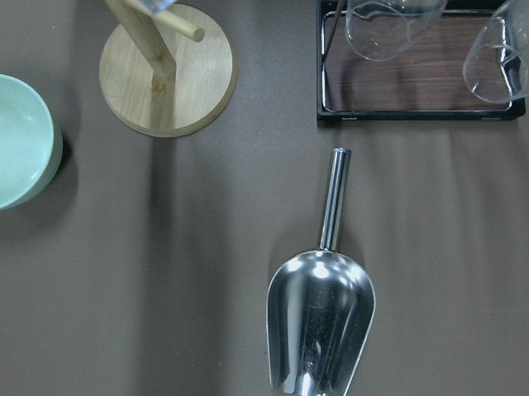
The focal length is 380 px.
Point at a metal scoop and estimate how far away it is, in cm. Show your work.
Position in the image: (320, 308)
Edge pixels: (276, 272), (365, 272)
Apparent size = 365 - 276 = 89 px
Physical size ≈ 8.0 cm
Depth = focal length × physical size / apparent size = 380 × 8.0 / 89 = 34.2 cm
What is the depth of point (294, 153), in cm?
40.4
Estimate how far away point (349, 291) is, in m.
0.35
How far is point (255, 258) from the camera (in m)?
0.39
